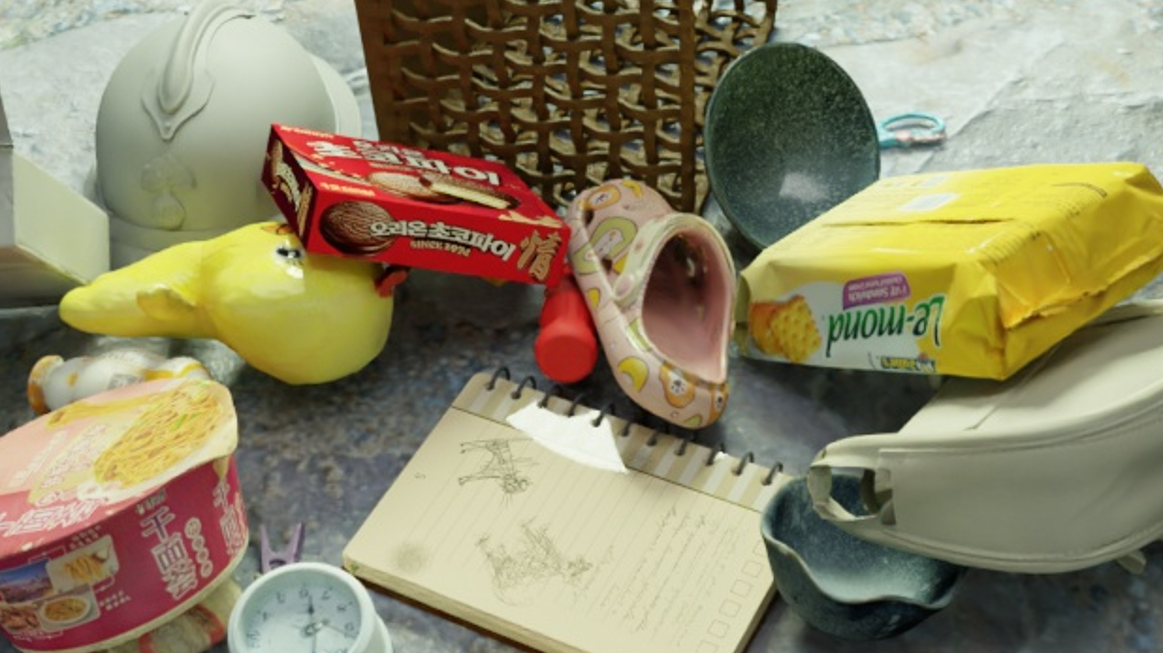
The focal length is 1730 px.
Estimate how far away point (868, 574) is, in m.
0.87
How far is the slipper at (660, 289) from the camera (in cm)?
101.0
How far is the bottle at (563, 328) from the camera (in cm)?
104.2
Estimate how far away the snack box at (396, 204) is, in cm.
103.1
